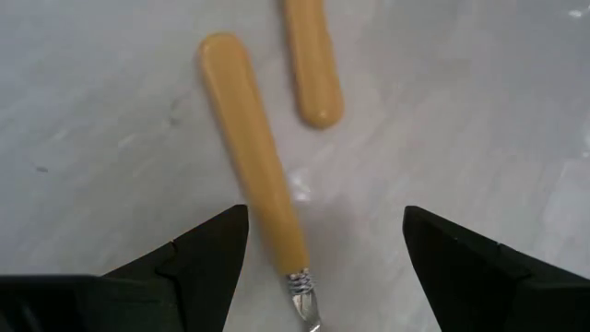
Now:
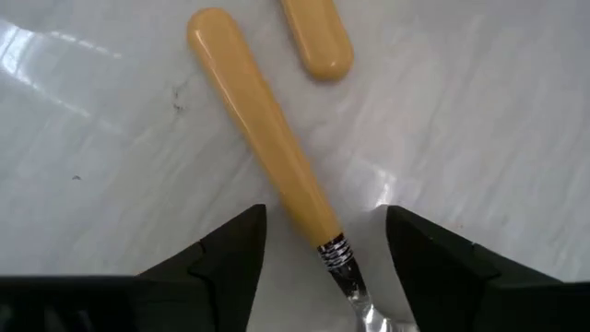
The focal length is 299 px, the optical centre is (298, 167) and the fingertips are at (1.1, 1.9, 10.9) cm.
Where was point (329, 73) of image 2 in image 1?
[319, 121]
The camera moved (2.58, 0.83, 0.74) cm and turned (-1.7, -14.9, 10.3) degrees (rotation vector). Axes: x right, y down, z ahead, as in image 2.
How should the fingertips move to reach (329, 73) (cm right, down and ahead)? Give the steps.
In image 1: (319, 121)
Lens distortion: small
Without the rotation = (319, 121) rotated by (1.7, 14.9, -10.3) degrees = (390, 99)
Parallax in x = 390 - 329 = 61 px
Pixels from centre = 390 - 298 = 92 px
Depth = (focal length × move right - pixels from centre × move ahead) / parallax = (299 × 2.58 - 92 × 0.74) / 61 = (771.42 - 68.08) / 61 = 703.34 / 61 = 11.5 cm
Right of the camera = (x - centre x) × depth / focal length = (329 - 298) × 11.5 / 299 = 1.2 cm
Down from the camera = (y - centre y) × depth / focal length = (73 - 167) × 11.5 / 299 = -3.6 cm
Offset = (right, down, depth) - fingertips = (1.2, -3.6, 11.5) - (1.1, 1.9, 10.9) = (0.1, -5.5, 0.6) cm
Between the fingers? no
